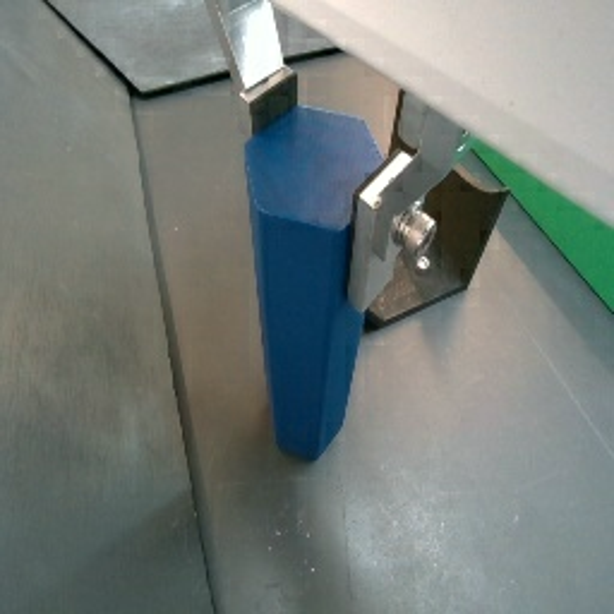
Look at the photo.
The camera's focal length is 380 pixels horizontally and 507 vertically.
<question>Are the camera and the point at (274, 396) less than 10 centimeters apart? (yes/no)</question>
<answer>No.</answer>
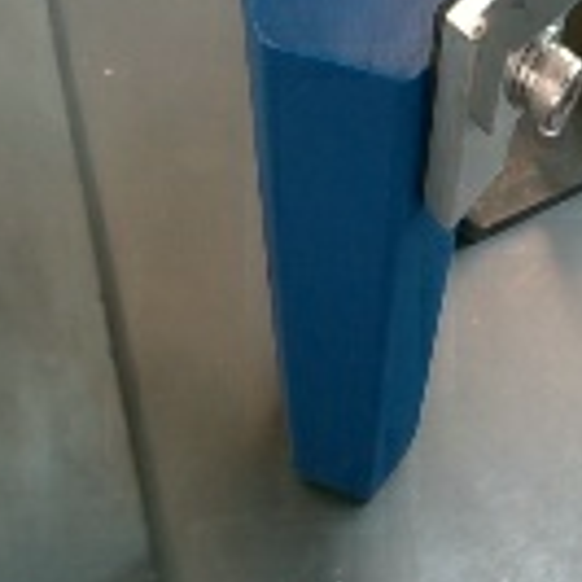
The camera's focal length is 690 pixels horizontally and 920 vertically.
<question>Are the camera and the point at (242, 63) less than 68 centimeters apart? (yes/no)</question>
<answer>Yes.</answer>
